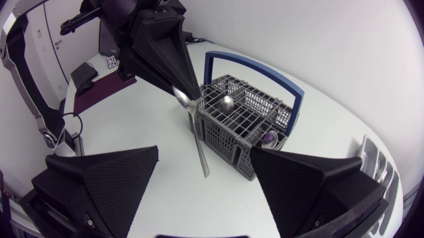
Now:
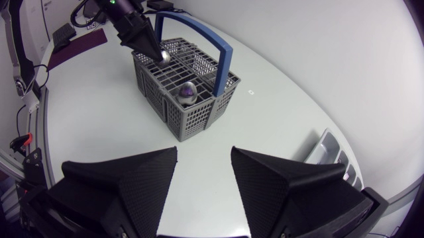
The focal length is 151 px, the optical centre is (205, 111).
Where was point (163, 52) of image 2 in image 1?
[226, 97]
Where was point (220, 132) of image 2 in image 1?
hidden
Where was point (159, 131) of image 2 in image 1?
[228, 175]
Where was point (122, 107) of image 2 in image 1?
[180, 154]
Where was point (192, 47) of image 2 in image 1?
[244, 85]
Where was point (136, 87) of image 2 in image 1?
[189, 131]
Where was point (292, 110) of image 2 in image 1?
[333, 124]
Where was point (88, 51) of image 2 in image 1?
[118, 93]
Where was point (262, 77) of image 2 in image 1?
hidden
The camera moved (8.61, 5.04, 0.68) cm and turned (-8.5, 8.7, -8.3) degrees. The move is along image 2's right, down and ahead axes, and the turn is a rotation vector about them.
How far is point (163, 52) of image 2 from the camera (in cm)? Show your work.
Match in image 1: (226, 97)
Lens distortion: too large to triangulate
Depth by eye ≈ 26.9 cm
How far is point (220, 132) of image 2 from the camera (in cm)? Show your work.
Match in image 1: hidden, so can't triangulate
Depth by eye ≈ 35.7 cm
